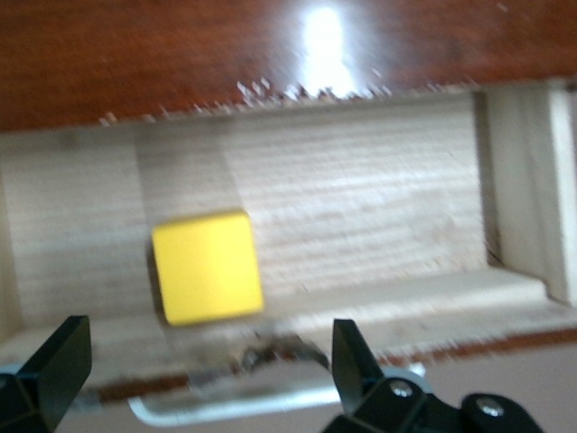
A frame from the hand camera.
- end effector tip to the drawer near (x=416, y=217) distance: 6.2 inches
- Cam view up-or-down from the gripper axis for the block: up
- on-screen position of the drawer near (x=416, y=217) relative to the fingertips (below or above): above
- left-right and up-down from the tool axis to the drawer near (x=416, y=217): right 4.8 inches, up 1.0 inches
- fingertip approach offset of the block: 1.8 inches
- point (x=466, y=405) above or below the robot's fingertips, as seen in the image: below
